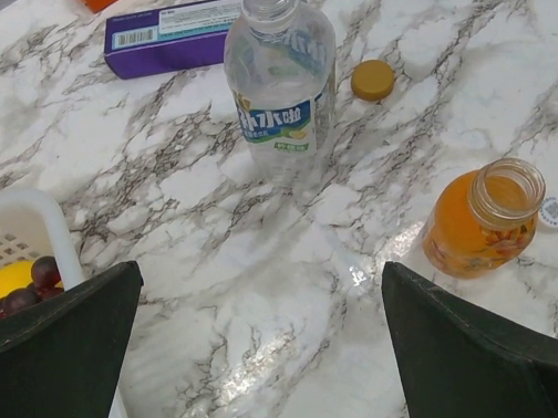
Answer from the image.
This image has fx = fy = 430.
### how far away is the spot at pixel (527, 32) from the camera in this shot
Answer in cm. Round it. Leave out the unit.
42

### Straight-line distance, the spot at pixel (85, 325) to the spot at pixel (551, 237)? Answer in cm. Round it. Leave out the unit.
36

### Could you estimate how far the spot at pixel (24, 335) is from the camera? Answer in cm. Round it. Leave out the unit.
8

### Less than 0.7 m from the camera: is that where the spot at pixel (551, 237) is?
yes

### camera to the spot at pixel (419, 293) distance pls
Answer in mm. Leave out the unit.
114

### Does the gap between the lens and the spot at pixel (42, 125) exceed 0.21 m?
yes

